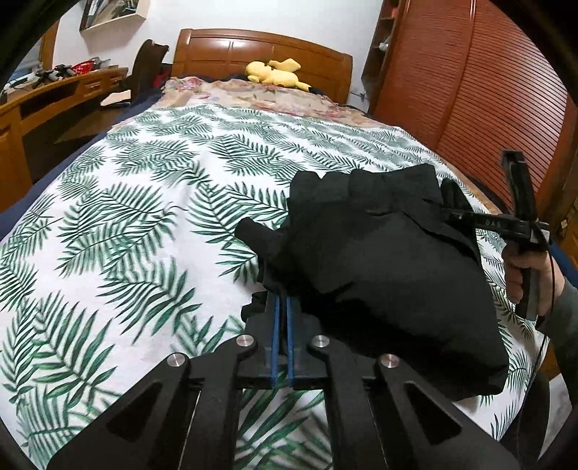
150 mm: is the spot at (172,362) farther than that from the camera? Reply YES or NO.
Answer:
NO
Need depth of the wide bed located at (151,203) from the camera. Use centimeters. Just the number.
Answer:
23.7
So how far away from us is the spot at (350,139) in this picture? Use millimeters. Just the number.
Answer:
676
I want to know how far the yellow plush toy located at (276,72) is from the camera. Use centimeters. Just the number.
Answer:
121.6
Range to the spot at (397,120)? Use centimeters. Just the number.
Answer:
124.2
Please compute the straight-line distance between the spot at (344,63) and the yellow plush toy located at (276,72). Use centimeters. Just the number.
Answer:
72.6
